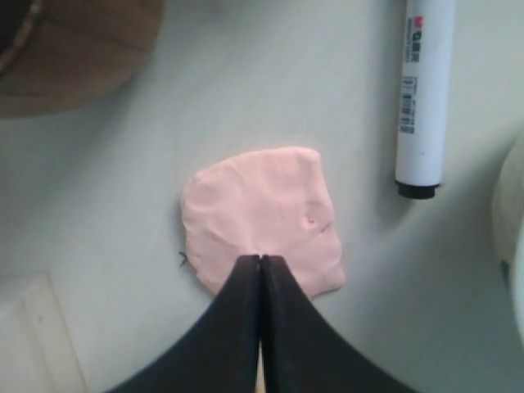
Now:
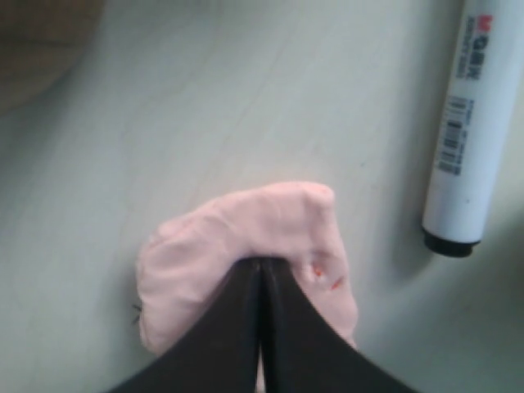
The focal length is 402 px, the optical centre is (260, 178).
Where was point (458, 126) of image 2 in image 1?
[409, 97]
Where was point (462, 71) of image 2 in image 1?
[407, 57]
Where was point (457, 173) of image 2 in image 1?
[412, 132]
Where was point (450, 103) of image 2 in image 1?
[403, 81]
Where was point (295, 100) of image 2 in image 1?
[290, 87]
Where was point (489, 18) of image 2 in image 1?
[421, 18]
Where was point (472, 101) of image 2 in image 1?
[416, 77]
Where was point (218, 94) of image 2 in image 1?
[235, 85]
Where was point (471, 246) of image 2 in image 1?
[432, 188]
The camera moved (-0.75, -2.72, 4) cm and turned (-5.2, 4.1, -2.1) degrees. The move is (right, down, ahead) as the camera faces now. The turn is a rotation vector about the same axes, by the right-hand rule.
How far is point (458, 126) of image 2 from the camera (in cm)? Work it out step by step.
In image 1: (409, 97)
Lens distortion: small
With the camera's turn undone = (409, 97) rotated by (5.2, -4.1, 2.1) degrees = (383, 66)
Shift in x = 383 - 458 = -75 px
Pixels from centre = 383 - 260 = 123 px
Depth = (focal length * move right - pixels from centre * move ahead) / shift = (402 * (-0.75) - 123 * 4) / (-75) = (-301.5 - 492) / (-75) = -793.5 / (-75) = 10.6 cm
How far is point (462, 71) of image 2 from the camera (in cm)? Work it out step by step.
In image 1: (407, 57)
Lens distortion: small
With the camera's turn undone = (407, 57) rotated by (5.2, -4.1, 2.1) degrees = (384, 25)
Shift in x = 384 - 462 = -78 px
Pixels from centre = 384 - 260 = 124 px
Depth = (focal length * move right - pixels from centre * move ahead) / shift = (402 * (-0.75) - 124 * 4) / (-78) = (-301.5 - 496) / (-78) = -797.5 / (-78) = 10.2 cm
